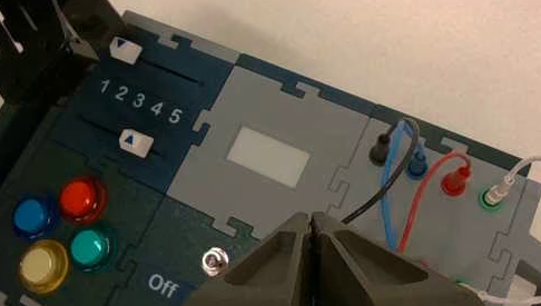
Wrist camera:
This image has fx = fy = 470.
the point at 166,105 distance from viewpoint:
32.2 cm
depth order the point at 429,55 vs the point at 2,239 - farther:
The point at 429,55
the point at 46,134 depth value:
32.9 cm
